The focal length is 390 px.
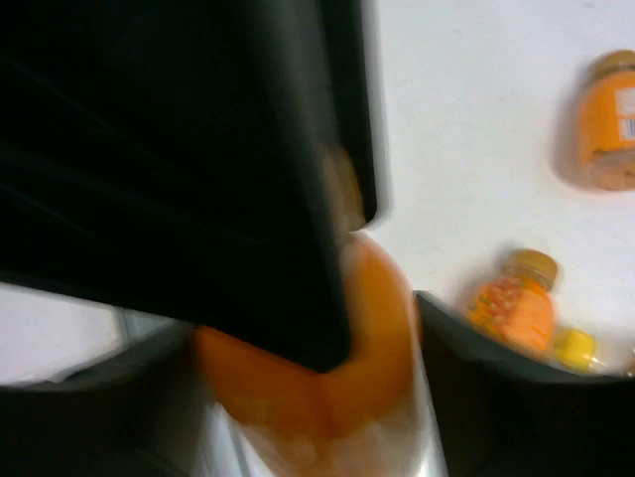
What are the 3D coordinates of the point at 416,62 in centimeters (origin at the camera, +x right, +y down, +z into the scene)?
(9.4, -17.9, 38.8)

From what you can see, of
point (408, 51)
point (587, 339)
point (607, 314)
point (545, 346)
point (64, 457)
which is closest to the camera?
point (64, 457)

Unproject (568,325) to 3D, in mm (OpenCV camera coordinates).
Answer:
(210, 72, 330)

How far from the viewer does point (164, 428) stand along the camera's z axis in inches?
3.59

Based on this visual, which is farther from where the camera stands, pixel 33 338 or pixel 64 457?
pixel 33 338

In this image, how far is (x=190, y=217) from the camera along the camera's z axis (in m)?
0.06

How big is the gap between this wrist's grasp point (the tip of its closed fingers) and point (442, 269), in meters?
0.23

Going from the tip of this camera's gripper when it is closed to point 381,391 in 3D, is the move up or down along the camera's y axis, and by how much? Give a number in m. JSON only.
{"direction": "down", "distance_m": 0.019}

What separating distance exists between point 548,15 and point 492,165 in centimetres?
17.1

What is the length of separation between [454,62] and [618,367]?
31.1 centimetres

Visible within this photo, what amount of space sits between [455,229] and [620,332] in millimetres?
160

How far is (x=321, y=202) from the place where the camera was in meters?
0.06

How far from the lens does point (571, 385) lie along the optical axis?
0.06 meters

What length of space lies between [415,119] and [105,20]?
0.36 metres

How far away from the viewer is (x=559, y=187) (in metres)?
0.35

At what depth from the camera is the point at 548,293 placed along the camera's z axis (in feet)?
0.95

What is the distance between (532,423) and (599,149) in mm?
321

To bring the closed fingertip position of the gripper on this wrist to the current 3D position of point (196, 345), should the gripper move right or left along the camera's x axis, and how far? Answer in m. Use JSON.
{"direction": "left", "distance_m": 0.035}

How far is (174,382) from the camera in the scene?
9.8 centimetres

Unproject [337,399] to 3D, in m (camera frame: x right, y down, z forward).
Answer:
(0.004, 0.042, 0.104)

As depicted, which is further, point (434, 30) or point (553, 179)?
point (434, 30)

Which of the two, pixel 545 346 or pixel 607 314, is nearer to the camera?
pixel 545 346

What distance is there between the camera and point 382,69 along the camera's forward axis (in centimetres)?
39.0

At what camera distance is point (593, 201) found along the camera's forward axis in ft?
1.14

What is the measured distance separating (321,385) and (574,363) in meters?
0.29

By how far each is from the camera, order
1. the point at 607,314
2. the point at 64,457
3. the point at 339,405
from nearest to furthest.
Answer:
the point at 64,457, the point at 339,405, the point at 607,314

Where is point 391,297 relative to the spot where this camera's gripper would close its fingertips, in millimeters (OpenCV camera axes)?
(22, -7, -34)
